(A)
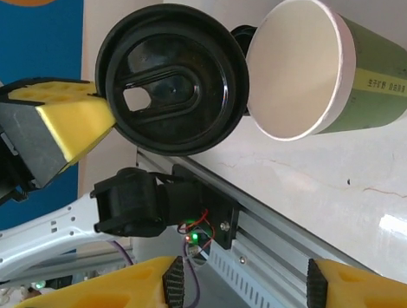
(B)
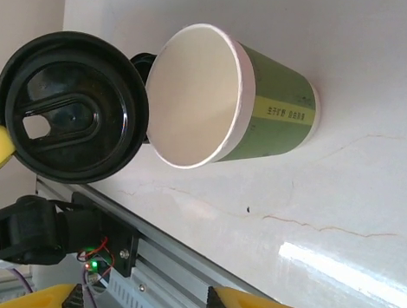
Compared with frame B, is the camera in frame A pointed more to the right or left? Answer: left
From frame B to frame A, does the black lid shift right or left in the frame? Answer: right
